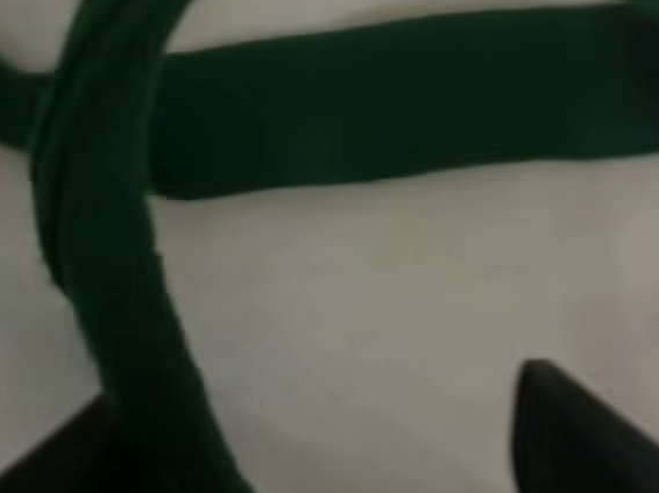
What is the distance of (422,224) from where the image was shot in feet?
0.623

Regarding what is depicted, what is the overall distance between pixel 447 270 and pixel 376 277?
0.76 inches

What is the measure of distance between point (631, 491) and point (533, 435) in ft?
0.105

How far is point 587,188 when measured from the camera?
0.643 ft

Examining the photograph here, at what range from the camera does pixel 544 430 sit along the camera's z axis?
112mm

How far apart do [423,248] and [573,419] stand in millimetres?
93

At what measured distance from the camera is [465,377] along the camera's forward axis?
0.198 m

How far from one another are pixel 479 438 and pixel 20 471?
0.463 ft

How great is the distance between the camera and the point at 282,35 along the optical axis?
0.178 metres

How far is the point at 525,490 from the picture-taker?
0.400 ft

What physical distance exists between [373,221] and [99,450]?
0.110 m

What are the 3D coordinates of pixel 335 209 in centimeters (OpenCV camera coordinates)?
(0.2, -1.0, 18.9)

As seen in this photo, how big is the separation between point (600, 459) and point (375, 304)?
0.330ft

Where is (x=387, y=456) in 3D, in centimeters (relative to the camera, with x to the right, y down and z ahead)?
(1.6, 5.9, 20.0)

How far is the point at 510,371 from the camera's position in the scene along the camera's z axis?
20.0 cm

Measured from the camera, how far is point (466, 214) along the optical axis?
7.49 inches

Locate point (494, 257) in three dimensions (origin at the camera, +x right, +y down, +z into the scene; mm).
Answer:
(44, 3, 191)

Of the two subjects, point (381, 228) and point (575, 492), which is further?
point (381, 228)

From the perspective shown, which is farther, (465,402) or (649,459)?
(465,402)

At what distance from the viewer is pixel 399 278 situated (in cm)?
19.0

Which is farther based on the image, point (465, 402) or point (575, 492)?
point (465, 402)
